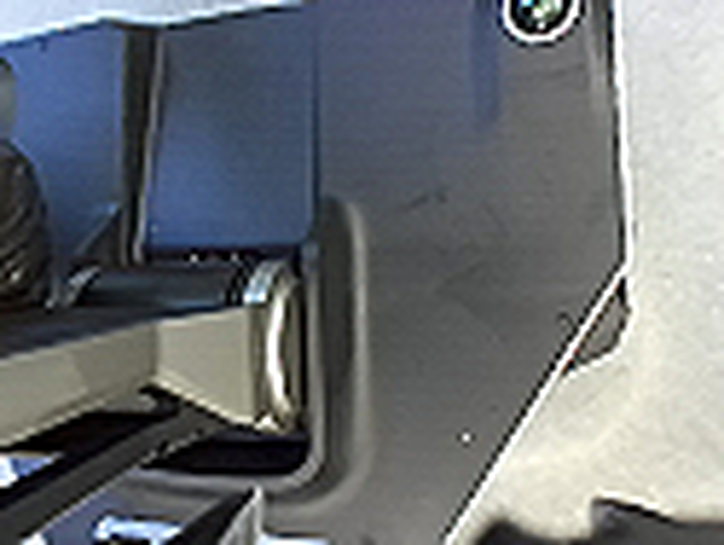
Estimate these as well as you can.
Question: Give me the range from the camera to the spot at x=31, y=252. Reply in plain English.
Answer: From where the picture was taken, the spot at x=31, y=252 is about 13.8 in away.

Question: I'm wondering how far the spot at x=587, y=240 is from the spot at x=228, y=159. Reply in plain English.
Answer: The spot at x=587, y=240 lies at a distance from the spot at x=228, y=159 of about 12.1 in.

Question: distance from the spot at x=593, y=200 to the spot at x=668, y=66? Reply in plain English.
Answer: From the spot at x=593, y=200 to the spot at x=668, y=66 it is 14.0 in.

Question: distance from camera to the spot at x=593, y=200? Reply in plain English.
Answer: The depth of the spot at x=593, y=200 is 14.5 in.

